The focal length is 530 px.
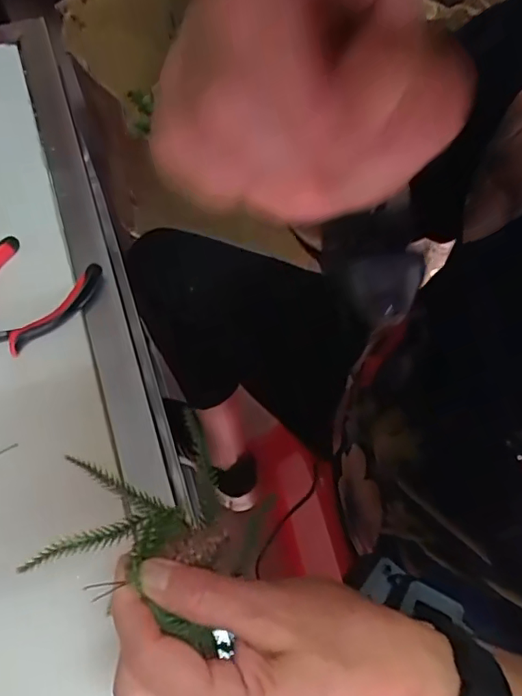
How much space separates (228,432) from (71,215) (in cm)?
45.4

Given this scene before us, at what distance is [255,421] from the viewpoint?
2.696ft

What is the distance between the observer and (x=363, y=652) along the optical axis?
0.221 meters

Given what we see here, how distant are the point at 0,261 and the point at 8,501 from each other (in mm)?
175

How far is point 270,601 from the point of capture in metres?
0.222

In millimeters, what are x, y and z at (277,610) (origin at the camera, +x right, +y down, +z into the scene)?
(6, 106, 220)

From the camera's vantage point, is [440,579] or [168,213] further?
[168,213]

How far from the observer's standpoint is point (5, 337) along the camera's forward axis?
0.365 metres

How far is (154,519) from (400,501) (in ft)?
0.550

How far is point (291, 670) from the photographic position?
0.692 ft

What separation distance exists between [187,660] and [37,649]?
145mm

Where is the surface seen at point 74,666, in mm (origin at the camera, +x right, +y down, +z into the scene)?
(-109, 183, 301)

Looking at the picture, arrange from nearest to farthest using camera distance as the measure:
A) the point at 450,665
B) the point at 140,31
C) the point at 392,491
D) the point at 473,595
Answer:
the point at 450,665
the point at 473,595
the point at 392,491
the point at 140,31

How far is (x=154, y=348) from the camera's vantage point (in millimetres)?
714

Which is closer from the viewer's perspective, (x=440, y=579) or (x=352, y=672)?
(x=352, y=672)

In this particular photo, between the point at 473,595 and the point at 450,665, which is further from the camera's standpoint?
the point at 473,595

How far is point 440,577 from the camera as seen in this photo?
340 millimetres

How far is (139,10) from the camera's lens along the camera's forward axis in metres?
1.044

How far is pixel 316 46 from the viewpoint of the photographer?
4.09 inches

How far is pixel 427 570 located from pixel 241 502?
0.578 meters

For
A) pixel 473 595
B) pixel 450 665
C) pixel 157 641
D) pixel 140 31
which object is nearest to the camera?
pixel 157 641

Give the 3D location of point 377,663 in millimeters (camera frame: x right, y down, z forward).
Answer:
(45, 126, 222)

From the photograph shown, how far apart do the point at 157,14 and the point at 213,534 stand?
1174mm
